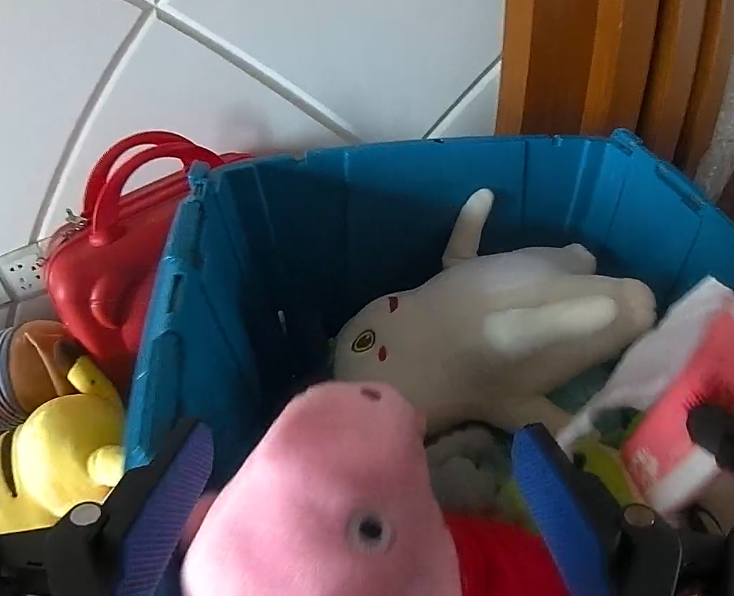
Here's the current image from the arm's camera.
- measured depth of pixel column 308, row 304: 35.9 cm.
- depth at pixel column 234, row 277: 30.8 cm.
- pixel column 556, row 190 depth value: 39.0 cm.
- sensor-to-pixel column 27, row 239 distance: 47.9 cm.
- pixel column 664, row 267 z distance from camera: 31.7 cm.
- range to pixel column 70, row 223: 39.2 cm.
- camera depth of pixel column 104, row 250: 36.2 cm.
